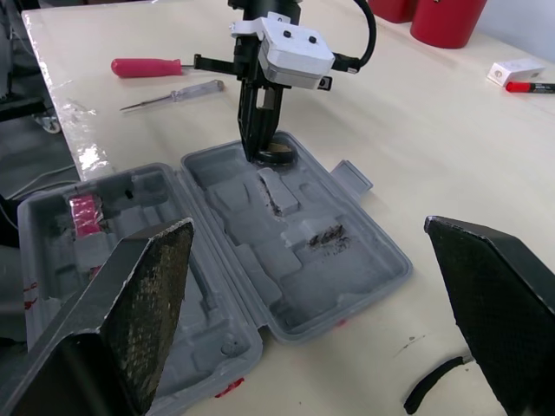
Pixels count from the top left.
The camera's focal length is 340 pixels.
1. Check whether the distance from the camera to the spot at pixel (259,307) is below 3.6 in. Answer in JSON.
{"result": false}
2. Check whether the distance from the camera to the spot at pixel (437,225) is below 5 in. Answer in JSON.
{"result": true}
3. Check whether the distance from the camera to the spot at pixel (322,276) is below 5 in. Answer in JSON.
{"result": false}
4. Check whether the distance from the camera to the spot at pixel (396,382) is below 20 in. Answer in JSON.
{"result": true}
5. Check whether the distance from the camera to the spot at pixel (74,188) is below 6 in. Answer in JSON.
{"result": false}
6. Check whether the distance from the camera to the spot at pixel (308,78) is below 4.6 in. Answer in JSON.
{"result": false}
